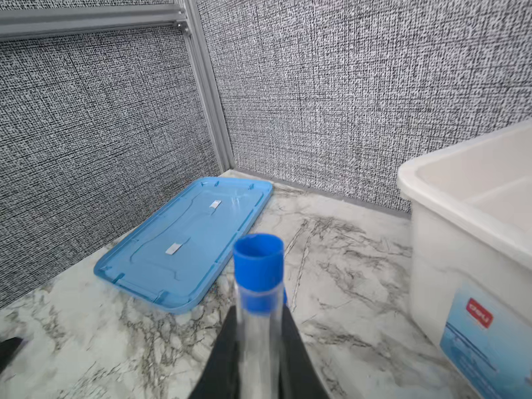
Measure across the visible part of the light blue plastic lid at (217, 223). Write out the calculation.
Actual size ≈ 33.8 cm
Edge pixels: (132, 294), (267, 182)
Size in pixels = √((267 − 132)² + (294 − 182)²) = 175 px
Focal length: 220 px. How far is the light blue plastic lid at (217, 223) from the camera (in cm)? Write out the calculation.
Distance from the camera = focal length × actual size / size in pixels = 220 × 33.8 / 175 = 42.5 cm
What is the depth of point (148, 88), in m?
0.552
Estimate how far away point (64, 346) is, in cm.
30.8
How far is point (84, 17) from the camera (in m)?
0.424
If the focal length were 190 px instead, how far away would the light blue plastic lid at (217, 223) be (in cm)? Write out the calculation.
Distance from the camera = focal length × actual size / size in pixels = 190 × 33.8 / 175 = 36.7 cm
